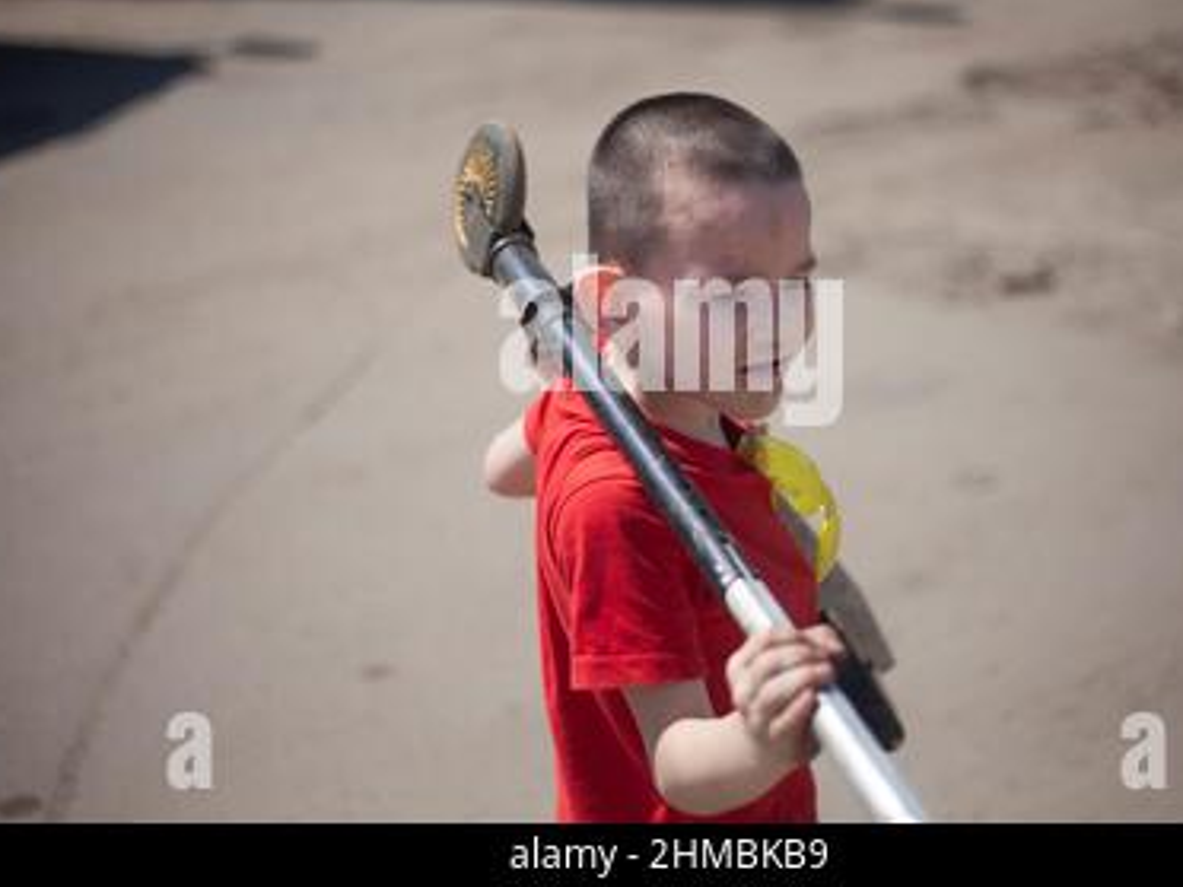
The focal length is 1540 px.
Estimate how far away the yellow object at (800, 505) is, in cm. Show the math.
Edge pixels: (747, 433), (829, 573)
True size ≈ 17.1 cm
Size in pixels = sqrt((829 - 747)^2 + (573 - 433)^2) = 162 px
Distance = focal length * true size / size in pixels = 1540 * 17.1 / 162 = 162.6 cm
